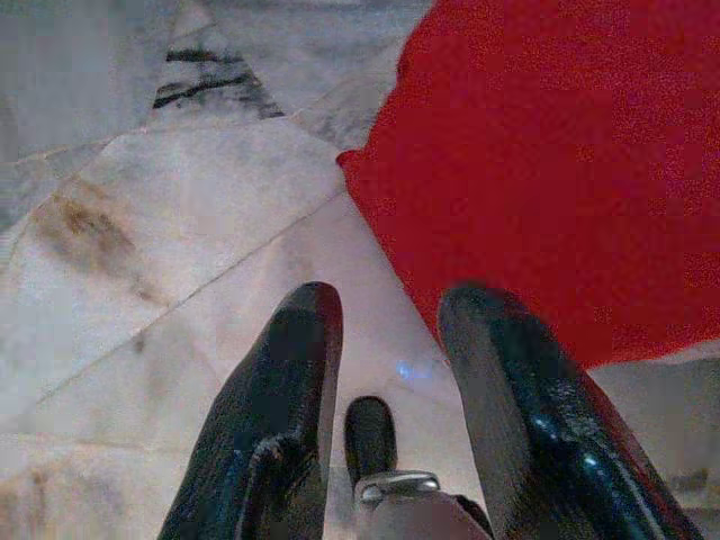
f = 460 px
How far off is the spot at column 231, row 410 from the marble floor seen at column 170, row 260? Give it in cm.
65.6 centimetres
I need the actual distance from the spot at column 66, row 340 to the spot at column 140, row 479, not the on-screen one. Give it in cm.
22.1 centimetres
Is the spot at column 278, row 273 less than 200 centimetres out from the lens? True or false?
True
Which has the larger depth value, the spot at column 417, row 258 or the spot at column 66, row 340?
The spot at column 66, row 340
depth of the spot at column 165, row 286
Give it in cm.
65.5 centimetres
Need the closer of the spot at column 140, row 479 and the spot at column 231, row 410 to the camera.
The spot at column 231, row 410
